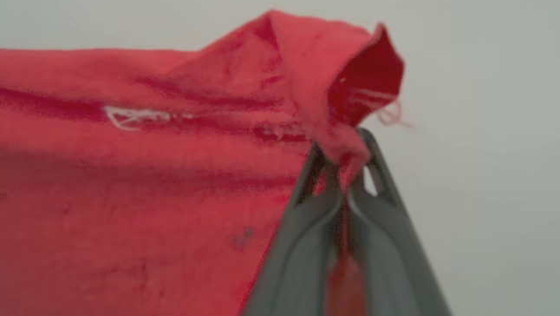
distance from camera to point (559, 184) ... 355 millimetres.
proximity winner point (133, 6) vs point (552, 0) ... Point (552, 0).
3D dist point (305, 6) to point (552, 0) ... 208 millimetres.
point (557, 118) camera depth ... 337 millimetres.
